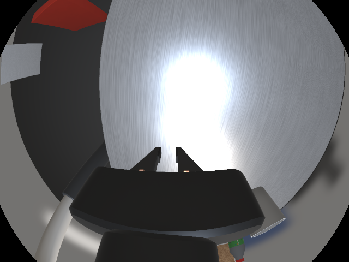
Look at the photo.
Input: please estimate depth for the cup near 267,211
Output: 5.7 inches
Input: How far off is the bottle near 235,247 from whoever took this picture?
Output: 8.4 inches
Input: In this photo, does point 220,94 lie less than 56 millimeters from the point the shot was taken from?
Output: No
